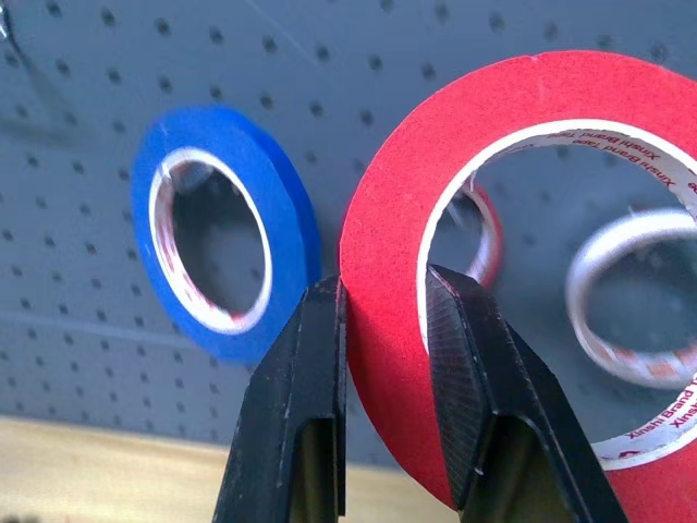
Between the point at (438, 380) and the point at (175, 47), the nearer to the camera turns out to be the point at (438, 380).
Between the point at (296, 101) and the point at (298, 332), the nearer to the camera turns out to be the point at (298, 332).
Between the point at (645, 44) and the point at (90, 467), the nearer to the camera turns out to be the point at (645, 44).
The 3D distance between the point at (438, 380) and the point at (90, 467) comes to 31.0 centimetres.
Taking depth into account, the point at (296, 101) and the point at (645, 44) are 16.0 centimetres apart.
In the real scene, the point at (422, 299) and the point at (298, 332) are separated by 3.0 centimetres, point to point.
